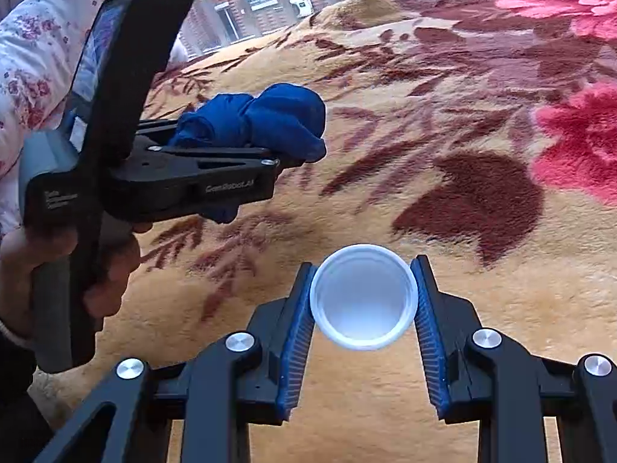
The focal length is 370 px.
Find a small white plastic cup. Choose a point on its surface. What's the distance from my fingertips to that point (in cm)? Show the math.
Where the fingertips would meet: pixel (368, 284), depth ≈ 12.9 cm
Small white plastic cup: pixel (363, 297), depth ≈ 9.7 cm
Forward = object depth - fingertip depth = 9.7 - 12.9 = -3.2 cm
Right of the fingertips ≈ -0.2 cm
Down from the fingertips ≈ -0.5 cm
Total distance = sqrt(forward^2 + right^2 + down^2) = sqrt((-3.2)^2 + (-0.2)^2 + (-0.5)^2) = 3.2 cm
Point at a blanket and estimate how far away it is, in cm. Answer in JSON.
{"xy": [591, 155], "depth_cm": 24.0}
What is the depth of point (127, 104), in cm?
13.0
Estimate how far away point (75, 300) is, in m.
0.139
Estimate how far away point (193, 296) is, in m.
0.234
